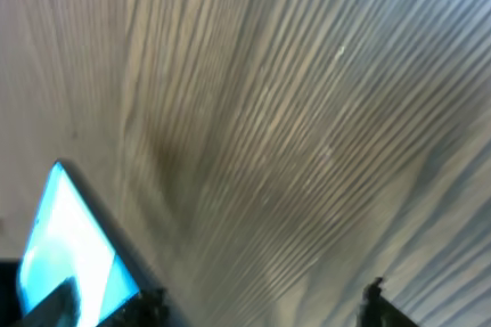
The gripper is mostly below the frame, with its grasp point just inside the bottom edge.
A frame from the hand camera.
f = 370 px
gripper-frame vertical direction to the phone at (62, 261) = down
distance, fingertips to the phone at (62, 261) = 4.5 in
